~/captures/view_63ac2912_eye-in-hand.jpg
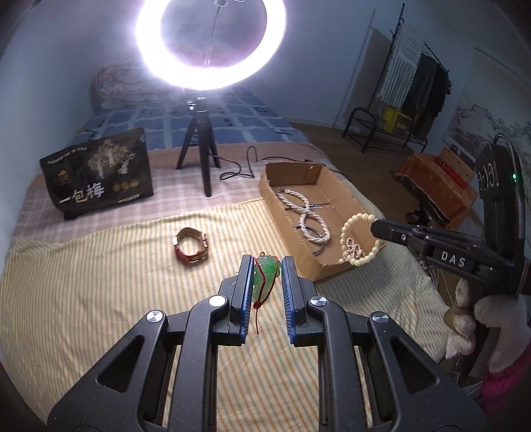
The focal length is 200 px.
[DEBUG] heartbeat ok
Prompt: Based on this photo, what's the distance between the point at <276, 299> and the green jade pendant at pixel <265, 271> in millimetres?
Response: Around 199 millimetres, point to point.

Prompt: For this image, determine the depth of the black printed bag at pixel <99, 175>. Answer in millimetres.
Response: Approximately 289 millimetres.

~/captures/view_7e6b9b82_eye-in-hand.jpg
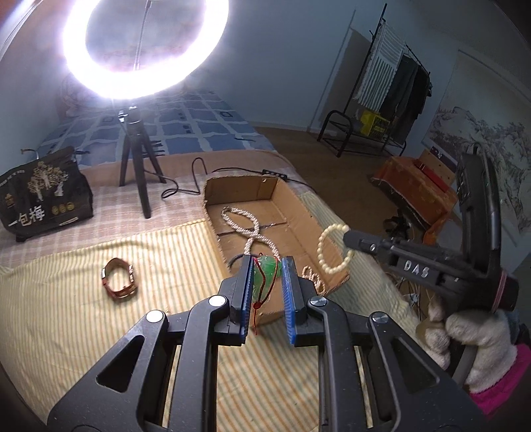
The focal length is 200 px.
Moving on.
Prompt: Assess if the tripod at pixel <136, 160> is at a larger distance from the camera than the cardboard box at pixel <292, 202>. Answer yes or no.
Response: No.

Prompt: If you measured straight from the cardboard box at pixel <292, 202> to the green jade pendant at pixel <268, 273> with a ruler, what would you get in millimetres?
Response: Close to 300 millimetres.

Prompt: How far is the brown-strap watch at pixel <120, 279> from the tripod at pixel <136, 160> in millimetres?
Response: The distance is about 205 millimetres.

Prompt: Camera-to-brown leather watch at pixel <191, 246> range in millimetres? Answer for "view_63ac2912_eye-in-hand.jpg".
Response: The brown leather watch at pixel <191, 246> sits about 324 millimetres away.

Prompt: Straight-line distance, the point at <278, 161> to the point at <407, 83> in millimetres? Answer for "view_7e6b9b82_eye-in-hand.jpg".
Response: Looks like 1976 millimetres.

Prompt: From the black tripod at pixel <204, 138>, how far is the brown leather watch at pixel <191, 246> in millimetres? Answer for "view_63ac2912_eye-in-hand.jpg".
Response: About 213 millimetres, straight-line.

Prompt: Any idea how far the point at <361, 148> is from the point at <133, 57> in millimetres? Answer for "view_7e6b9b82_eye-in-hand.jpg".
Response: Approximately 2505 millimetres.

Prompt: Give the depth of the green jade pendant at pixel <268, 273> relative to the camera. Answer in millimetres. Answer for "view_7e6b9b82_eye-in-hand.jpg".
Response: Around 116 millimetres.

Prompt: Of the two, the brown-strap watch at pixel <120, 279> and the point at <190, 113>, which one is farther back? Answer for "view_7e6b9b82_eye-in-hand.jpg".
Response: The point at <190, 113>.

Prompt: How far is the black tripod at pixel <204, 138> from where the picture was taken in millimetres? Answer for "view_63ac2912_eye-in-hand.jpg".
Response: Close to 382 millimetres.

